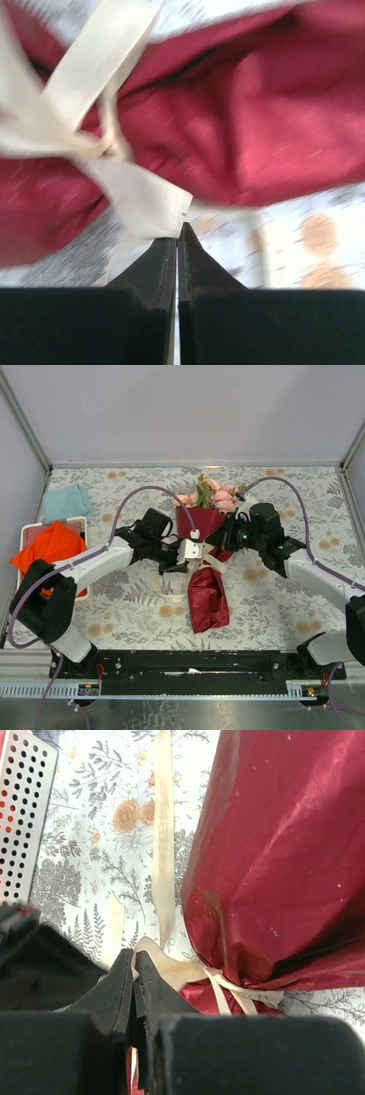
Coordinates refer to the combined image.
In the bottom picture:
Lining my fingers up with the white perforated tray at pixel <13, 821> takes a sideways move of 171 millimeters left.
Counting only the direction the gripper points, the white perforated tray at pixel <13, 821> is ahead of the jaw tips by 311 millimeters.
